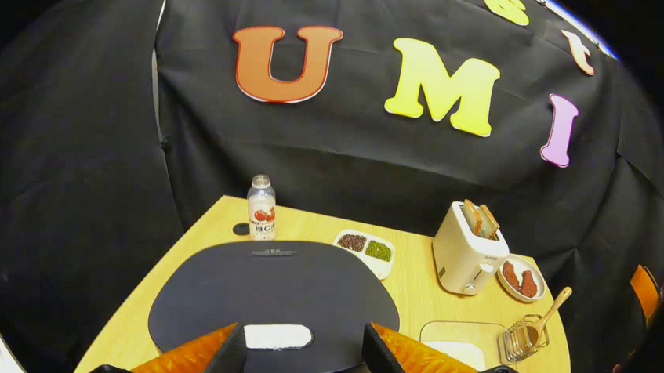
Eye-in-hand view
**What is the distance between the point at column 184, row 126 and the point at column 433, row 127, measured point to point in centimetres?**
76.0

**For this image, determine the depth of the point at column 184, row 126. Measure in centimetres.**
69.8

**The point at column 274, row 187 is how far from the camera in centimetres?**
75.6

